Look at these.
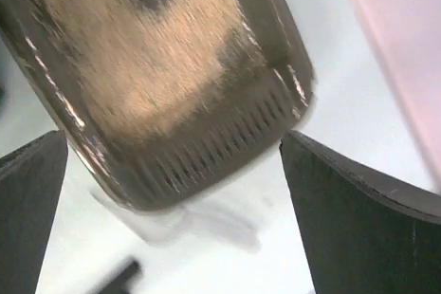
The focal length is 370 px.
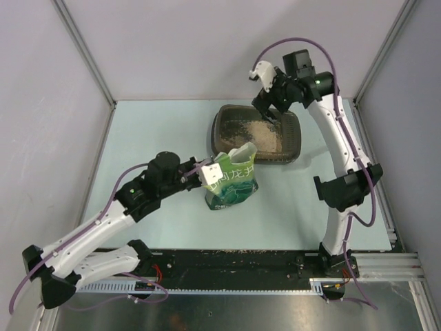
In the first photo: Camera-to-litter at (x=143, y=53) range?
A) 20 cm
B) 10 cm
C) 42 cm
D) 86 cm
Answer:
C
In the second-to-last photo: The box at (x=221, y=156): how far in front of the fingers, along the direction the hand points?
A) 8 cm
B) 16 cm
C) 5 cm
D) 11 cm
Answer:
D
